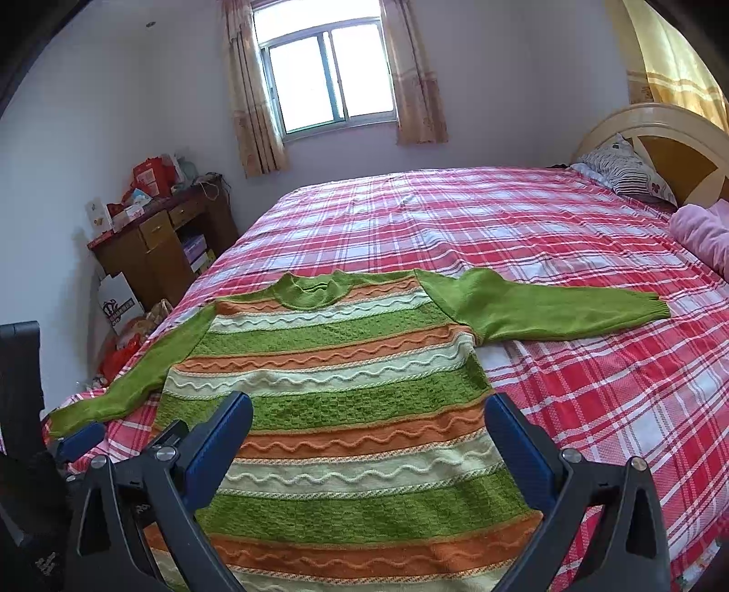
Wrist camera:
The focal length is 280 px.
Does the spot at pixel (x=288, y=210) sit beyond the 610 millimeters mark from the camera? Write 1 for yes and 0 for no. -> 1
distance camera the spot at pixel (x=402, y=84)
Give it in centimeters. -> roughly 152.8 centimeters
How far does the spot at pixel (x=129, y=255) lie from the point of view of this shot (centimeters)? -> roughly 122.1 centimeters
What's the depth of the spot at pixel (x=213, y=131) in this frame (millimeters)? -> roughly 1743 millimeters
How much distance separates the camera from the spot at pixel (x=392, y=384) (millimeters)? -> roughly 287 millimeters
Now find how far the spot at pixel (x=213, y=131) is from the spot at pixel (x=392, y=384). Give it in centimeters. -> roughly 256.0 centimeters
